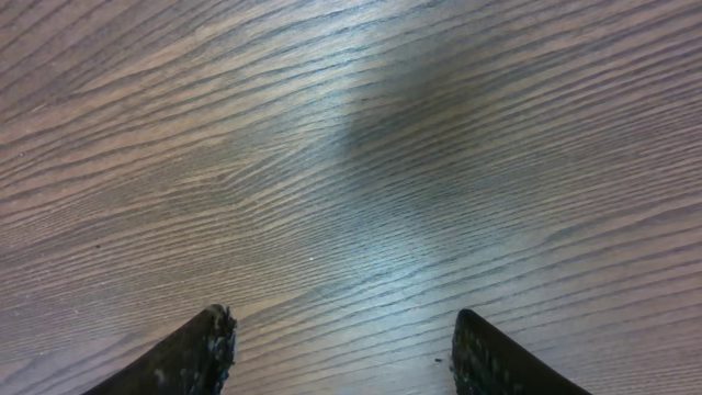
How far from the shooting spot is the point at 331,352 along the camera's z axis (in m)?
0.255

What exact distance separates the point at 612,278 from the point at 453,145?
0.125 m

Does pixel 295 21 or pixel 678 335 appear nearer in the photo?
pixel 295 21

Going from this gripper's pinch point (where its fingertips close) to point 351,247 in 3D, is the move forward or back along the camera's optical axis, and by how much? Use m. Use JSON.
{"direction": "forward", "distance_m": 0.124}

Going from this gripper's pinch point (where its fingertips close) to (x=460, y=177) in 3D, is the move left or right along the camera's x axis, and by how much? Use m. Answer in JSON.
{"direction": "right", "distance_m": 0.061}

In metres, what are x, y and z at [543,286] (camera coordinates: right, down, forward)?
(0.118, 0.055, 0.213)

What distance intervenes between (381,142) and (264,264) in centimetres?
11.1

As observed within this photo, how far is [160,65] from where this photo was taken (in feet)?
0.616

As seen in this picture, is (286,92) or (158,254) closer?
(286,92)

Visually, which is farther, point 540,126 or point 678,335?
point 678,335

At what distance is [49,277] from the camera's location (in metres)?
0.259

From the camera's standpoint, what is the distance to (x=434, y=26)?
165 mm

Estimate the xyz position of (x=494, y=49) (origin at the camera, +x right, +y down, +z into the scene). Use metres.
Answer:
(0.069, -0.069, 0.166)

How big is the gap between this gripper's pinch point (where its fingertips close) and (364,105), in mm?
121

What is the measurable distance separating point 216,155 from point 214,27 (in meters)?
0.067

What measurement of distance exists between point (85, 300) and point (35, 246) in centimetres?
5.1

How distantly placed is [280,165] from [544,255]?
0.527ft

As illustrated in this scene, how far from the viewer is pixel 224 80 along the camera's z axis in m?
0.187

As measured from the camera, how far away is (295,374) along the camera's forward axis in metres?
0.269

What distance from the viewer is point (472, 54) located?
0.168m

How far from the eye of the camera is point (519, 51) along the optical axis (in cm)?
16.5

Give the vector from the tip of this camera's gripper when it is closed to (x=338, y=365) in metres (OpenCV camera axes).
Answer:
(-0.007, 0.090, 0.165)

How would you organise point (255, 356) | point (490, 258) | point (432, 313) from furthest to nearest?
point (255, 356) → point (432, 313) → point (490, 258)

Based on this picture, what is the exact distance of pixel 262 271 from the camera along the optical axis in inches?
9.20

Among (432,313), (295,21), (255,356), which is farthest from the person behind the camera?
(255,356)

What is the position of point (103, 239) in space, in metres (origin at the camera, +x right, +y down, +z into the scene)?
(-0.165, 0.030, 0.239)

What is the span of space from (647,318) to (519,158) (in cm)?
13.5
